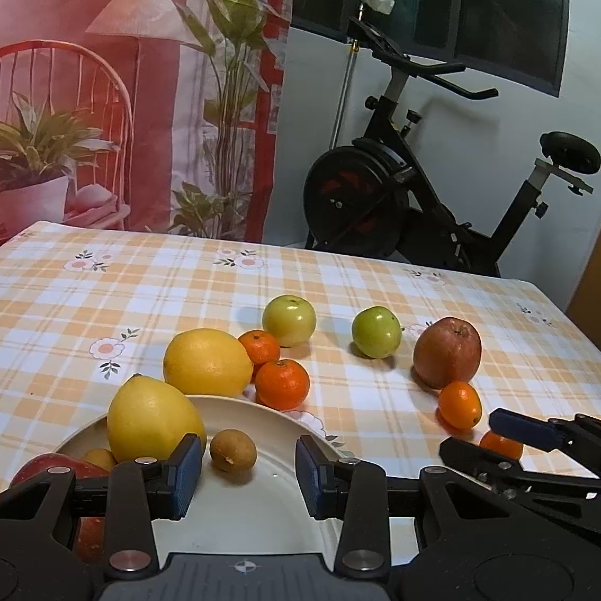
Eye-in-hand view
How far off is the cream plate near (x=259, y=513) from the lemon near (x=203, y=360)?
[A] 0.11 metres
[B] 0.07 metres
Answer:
[A]
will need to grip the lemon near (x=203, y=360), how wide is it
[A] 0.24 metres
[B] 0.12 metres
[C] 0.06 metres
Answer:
[C]
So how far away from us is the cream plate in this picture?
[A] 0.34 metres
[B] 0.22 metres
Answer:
[B]
